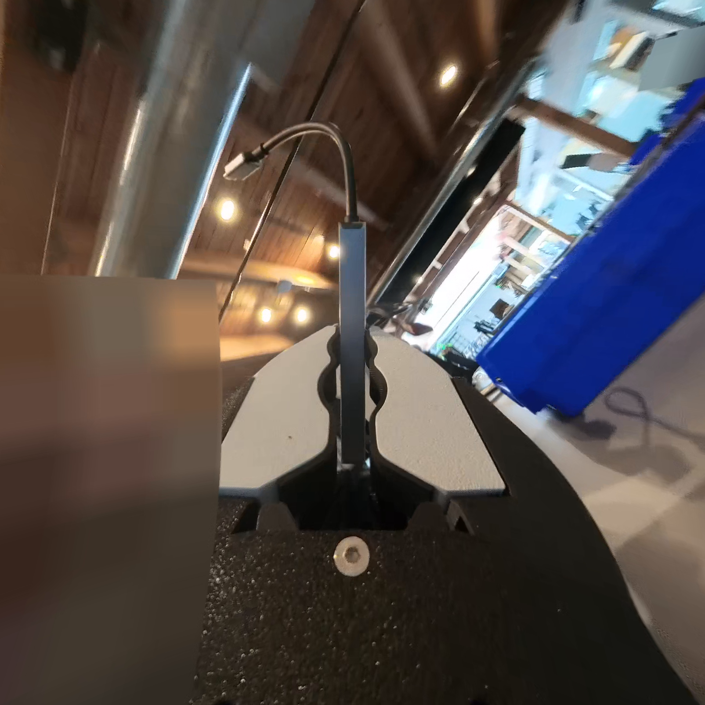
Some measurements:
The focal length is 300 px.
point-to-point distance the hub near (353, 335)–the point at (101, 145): 9.4ft
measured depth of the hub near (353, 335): 0.4ft
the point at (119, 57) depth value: 5.0ft
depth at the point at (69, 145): 6.1ft
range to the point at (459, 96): 14.0ft
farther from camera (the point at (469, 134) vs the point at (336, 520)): the point at (469, 134)
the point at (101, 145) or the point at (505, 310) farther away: the point at (505, 310)
